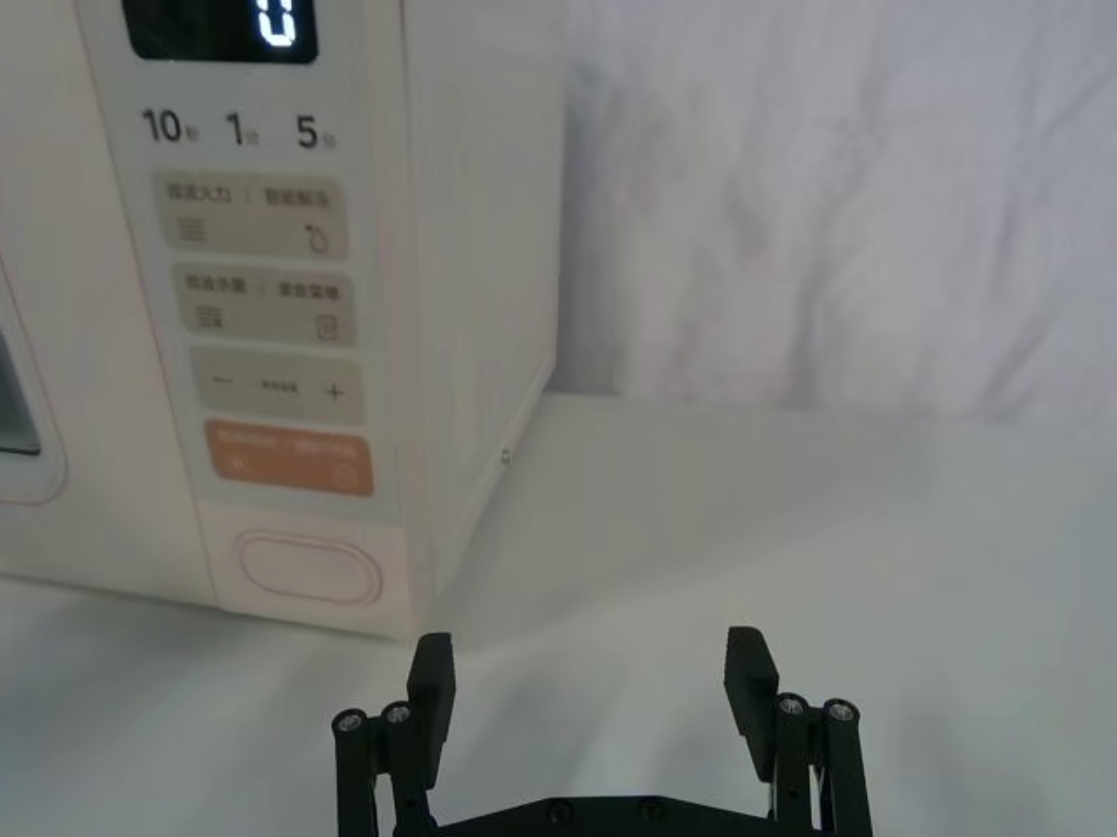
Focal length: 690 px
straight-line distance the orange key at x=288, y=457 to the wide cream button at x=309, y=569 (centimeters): 4.7
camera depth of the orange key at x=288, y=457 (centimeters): 22.8
